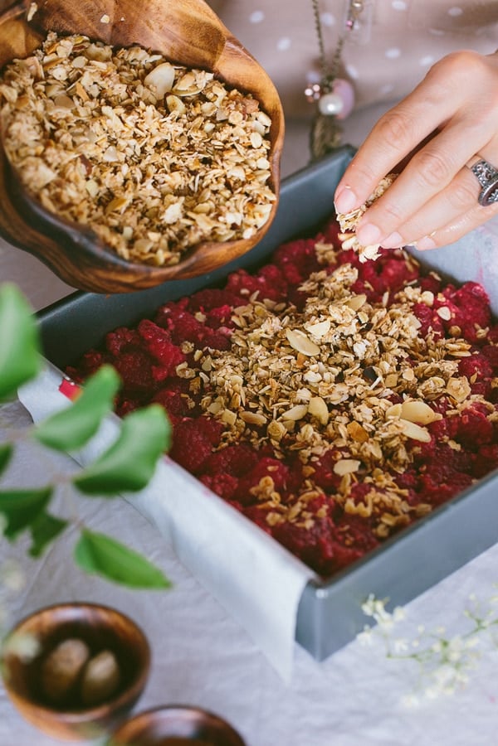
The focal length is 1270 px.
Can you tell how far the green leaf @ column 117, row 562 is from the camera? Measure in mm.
509 mm
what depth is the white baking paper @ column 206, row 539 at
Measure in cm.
59.6 cm
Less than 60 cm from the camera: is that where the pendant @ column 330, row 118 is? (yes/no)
No
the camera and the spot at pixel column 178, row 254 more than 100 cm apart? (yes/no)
No
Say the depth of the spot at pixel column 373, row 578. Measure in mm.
576 mm
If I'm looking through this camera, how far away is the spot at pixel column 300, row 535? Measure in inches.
23.4 in
